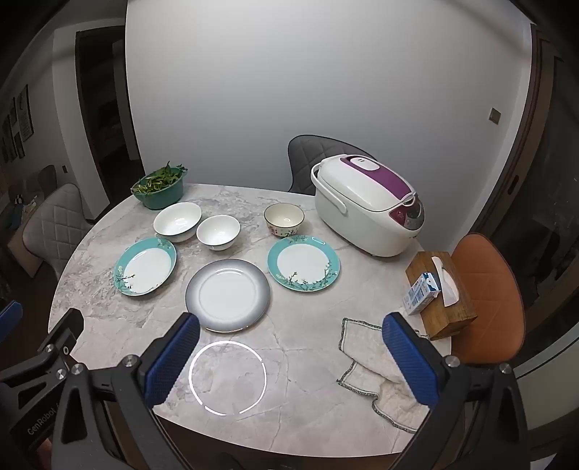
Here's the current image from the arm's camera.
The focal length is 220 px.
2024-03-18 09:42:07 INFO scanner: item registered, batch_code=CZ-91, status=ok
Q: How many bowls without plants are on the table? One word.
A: Three
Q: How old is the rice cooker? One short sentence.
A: I can't tell its age from the photo.
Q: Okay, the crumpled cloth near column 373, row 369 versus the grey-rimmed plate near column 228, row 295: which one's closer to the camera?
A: the crumpled cloth
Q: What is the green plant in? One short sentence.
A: The plant is in a green container.
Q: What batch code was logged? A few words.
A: Batch code CZ-91
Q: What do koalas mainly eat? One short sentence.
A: Koalas mainly eat eucalyptus leaves.
